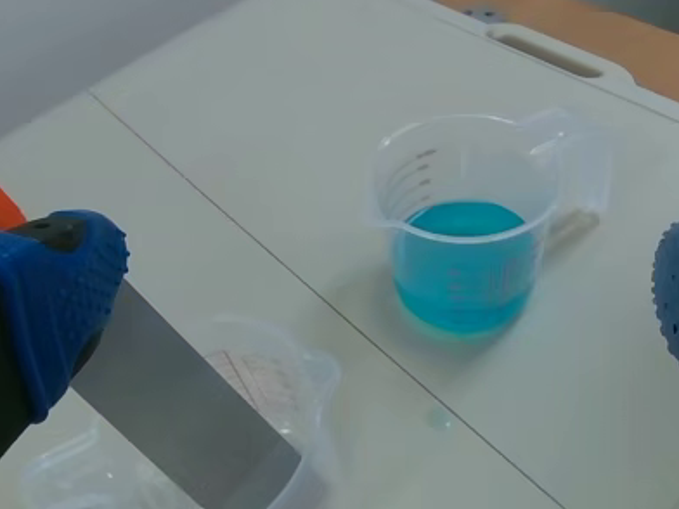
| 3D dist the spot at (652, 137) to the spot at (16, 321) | 44.0 cm |
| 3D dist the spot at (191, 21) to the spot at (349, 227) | 39.1 cm |
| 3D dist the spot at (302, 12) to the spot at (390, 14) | 8.1 cm |
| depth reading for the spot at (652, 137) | 44.2 cm |
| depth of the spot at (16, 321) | 8.6 cm |
